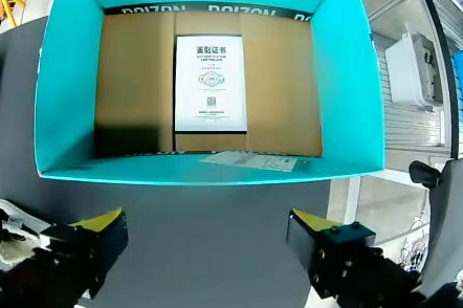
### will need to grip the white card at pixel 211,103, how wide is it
11.1 centimetres

